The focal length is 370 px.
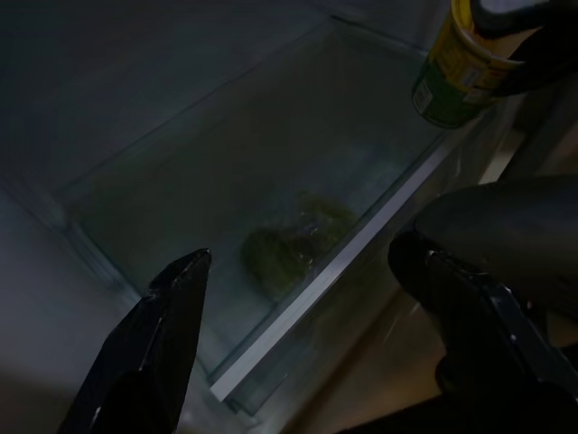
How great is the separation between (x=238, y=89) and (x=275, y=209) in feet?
0.517

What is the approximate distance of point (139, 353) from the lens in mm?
68

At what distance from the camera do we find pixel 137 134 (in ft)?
1.258

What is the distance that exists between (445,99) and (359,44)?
276 millimetres

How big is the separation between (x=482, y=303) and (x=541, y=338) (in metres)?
0.012

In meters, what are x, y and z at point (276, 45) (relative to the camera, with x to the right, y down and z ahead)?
(-0.020, -0.217, 0.471)

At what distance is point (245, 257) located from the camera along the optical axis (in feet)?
1.465

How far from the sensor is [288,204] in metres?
0.492

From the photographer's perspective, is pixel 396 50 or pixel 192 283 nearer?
pixel 192 283

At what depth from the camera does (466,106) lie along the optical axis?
263 mm

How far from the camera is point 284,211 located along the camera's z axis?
48.7 cm

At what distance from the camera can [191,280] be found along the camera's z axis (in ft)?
0.303

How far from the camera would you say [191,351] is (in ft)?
0.302

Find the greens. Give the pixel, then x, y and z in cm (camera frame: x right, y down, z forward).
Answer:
(289, 244), at (-0.3, 3.7, 45.4)

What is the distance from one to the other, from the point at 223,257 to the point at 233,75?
0.220m

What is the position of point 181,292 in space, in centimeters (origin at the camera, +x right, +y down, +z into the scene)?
(-2.6, 1.8, 8.5)

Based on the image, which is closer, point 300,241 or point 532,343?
point 532,343

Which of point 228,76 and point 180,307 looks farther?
point 228,76

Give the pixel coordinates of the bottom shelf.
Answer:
[272, 163]
